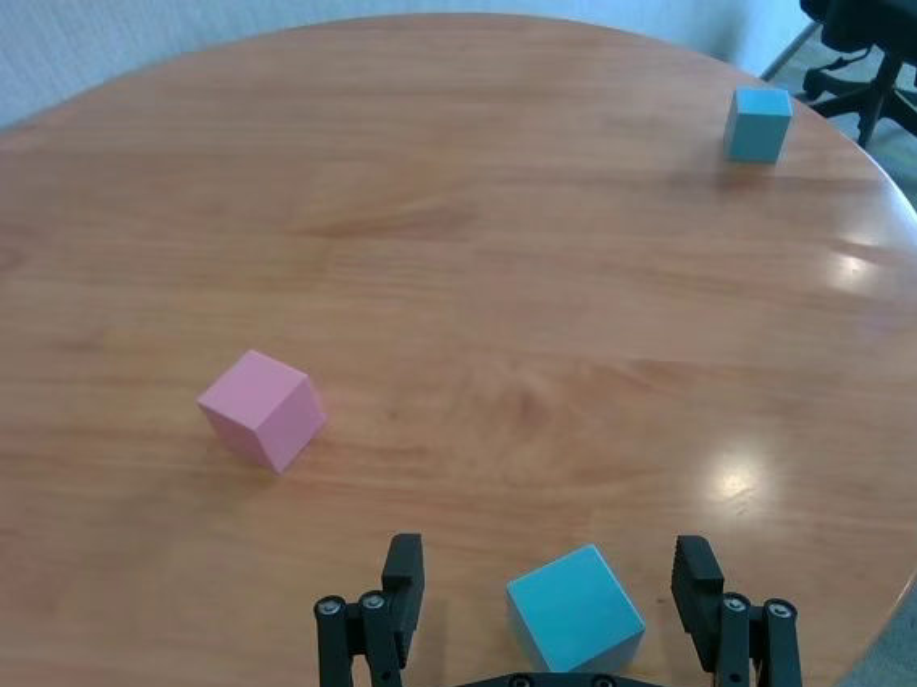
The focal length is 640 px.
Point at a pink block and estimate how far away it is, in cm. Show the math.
Position in the image: (262, 408)
Opposite edges: (226, 369), (304, 447)
Span in the image = √((304 − 226)² + (447 − 369)²) = 110 px
Real span ≈ 4.3 cm
Distance = focal length × real span ÷ span in the image = 640 × 4.3 ÷ 110 = 25.0 cm
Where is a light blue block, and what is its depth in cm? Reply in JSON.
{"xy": [573, 605], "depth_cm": 18.1}
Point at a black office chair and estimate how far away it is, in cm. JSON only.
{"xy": [904, 49], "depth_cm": 132.5}
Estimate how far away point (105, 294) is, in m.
0.32
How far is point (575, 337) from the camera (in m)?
0.29
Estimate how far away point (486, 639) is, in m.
0.21
